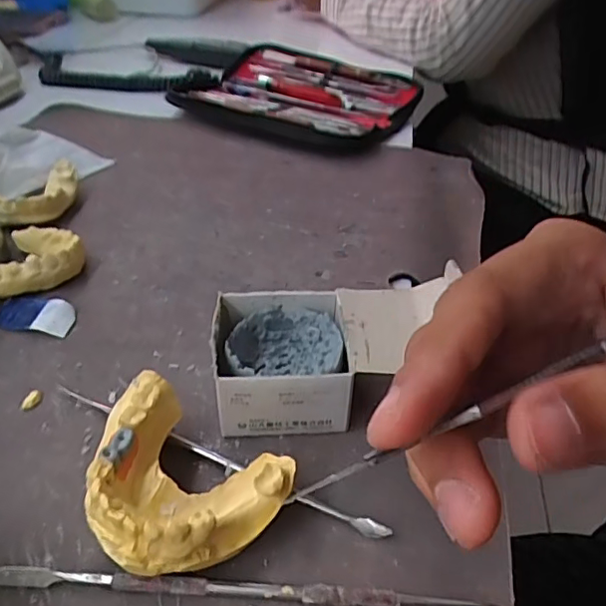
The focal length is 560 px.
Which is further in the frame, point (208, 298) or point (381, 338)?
point (208, 298)

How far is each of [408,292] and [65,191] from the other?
0.770 feet

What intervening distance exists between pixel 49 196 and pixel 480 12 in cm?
48.1

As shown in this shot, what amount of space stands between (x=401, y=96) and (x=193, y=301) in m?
0.35

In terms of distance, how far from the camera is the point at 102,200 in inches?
14.99

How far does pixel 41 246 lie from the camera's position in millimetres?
327

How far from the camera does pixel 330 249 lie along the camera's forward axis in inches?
13.66

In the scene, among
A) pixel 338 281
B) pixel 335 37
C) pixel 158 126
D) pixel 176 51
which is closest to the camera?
pixel 338 281

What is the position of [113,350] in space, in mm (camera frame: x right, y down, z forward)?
(-93, 23, 273)

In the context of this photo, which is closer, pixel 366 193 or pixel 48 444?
pixel 48 444

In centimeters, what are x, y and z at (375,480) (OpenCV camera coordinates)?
(2.8, 6.9, 21.7)

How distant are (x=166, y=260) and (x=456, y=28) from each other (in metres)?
0.45

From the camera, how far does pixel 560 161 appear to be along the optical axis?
0.81 metres

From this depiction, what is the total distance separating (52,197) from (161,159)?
104mm

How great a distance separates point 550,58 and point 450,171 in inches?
15.58

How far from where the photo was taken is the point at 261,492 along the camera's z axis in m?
0.19

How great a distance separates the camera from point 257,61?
57.2 cm

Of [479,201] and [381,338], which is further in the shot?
[479,201]

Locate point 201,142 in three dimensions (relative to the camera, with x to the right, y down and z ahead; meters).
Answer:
(-0.081, -0.129, 0.448)

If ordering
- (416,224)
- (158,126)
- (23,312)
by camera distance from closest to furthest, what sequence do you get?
(23,312) → (416,224) → (158,126)

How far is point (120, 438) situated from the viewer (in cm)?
19.6

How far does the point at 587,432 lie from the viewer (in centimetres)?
11.2

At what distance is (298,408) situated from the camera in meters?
0.23
